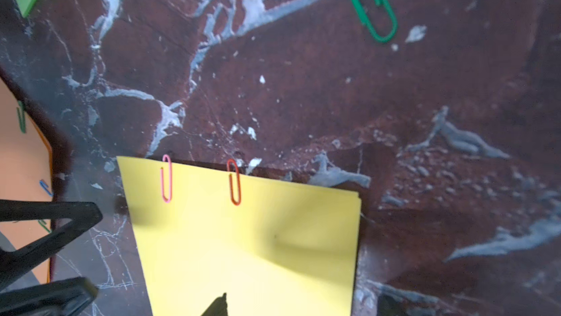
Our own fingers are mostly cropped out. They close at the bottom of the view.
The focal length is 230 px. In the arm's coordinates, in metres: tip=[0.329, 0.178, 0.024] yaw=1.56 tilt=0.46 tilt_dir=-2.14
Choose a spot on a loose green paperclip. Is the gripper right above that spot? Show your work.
Loose green paperclip: pixel (372, 11)
Where the gripper would land: (313, 287)
Error right in the picture ~ 0.019 m
Error up in the picture ~ 0.104 m
Picture right, in the arm's axes = (cos(yaw), sin(yaw)) = (cos(1.56), sin(1.56)) = (0.011, 1.000)
Picture up, in the arm's axes = (-sin(yaw), cos(yaw)) = (-1.000, 0.011)
Move = error right * picture right + error up * picture up = 0.019 * (0.011, 1.000) + 0.104 * (-1.000, 0.011) = (-0.104, 0.020) m
Target = tip + move = (0.329, 0.178) + (-0.104, 0.020) = (0.225, 0.198) m
Distance to move = sqrt((-0.104)**2 + 0.020**2) = 0.106 m
Lined up (within 0.02 m)? 0.106 >= 0.02, so no
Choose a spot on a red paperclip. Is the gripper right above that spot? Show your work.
Red paperclip: pixel (234, 182)
Where the gripper would land: (313, 287)
Error right in the picture ~ -0.042 m
Error up in the picture ~ 0.044 m
Picture right, in the arm's axes = (cos(yaw), sin(yaw)) = (cos(1.56), sin(1.56)) = (0.011, 1.000)
Picture up, in the arm's axes = (-sin(yaw), cos(yaw)) = (-1.000, 0.011)
Move = error right * picture right + error up * picture up = -0.042 * (0.011, 1.000) + 0.044 * (-1.000, 0.011) = (-0.044, -0.042) m
Target = tip + move = (0.329, 0.178) + (-0.044, -0.042) = (0.285, 0.136) m
Distance to move = sqrt((-0.044)**2 + (-0.042)**2) = 0.061 m
Lined up (within 0.02 m)? 0.061 >= 0.02, so no
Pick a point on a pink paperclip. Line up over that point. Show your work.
Pink paperclip: pixel (166, 183)
Where the gripper would land: (313, 287)
Error right in the picture ~ -0.092 m
Error up in the picture ~ 0.038 m
Picture right, in the arm's axes = (cos(yaw), sin(yaw)) = (cos(1.56), sin(1.56)) = (0.011, 1.000)
Picture up, in the arm's axes = (-sin(yaw), cos(yaw)) = (-1.000, 0.011)
Move = error right * picture right + error up * picture up = -0.092 * (0.011, 1.000) + 0.038 * (-1.000, 0.011) = (-0.039, -0.092) m
Target = tip + move = (0.329, 0.178) + (-0.039, -0.092) = (0.290, 0.086) m
Distance to move = sqrt((-0.039)**2 + (-0.092)**2) = 0.100 m
Lined up before the move (within 0.02 m)? 0.100 >= 0.02, so no
